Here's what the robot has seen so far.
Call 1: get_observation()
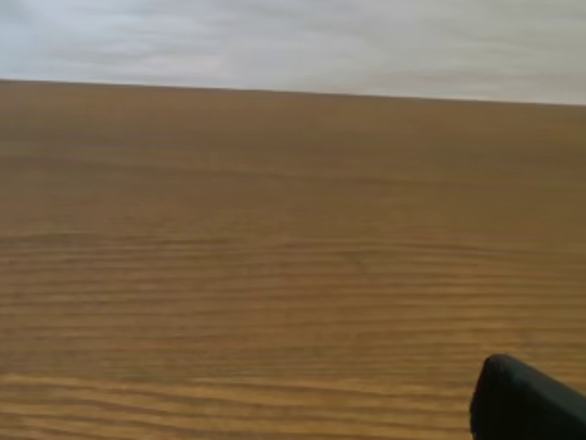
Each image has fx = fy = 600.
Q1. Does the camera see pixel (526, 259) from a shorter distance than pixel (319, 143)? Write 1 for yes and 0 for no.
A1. 1

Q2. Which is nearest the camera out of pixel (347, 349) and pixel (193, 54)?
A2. Pixel (347, 349)

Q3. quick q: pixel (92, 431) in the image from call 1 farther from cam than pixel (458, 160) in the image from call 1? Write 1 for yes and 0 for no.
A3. 0

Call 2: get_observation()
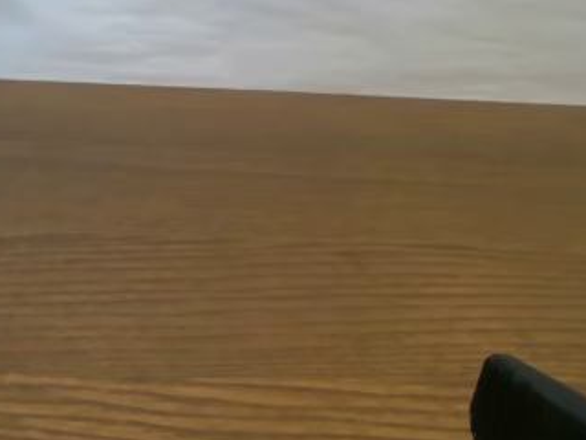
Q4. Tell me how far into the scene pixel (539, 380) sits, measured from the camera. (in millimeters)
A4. 94 mm

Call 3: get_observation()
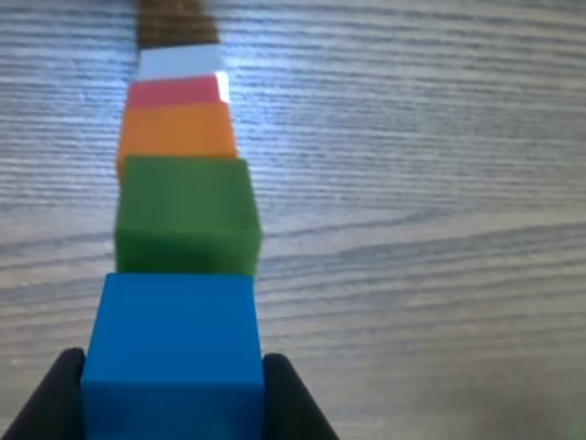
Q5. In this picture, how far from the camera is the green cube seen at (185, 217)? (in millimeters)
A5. 105 mm

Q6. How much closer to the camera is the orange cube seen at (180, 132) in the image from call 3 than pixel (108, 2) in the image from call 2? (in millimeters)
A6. 424 mm

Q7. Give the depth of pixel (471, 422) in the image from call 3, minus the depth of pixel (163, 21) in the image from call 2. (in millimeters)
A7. -260 mm

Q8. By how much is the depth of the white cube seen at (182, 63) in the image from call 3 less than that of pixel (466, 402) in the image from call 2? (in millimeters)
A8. 164 mm

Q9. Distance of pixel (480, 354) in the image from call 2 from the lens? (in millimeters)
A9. 371 mm

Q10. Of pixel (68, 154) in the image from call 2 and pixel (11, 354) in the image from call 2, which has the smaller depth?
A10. Pixel (11, 354) in the image from call 2

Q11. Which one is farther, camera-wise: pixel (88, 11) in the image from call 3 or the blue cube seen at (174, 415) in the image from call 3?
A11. Pixel (88, 11) in the image from call 3

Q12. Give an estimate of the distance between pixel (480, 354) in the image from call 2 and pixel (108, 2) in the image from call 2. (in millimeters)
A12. 444 mm

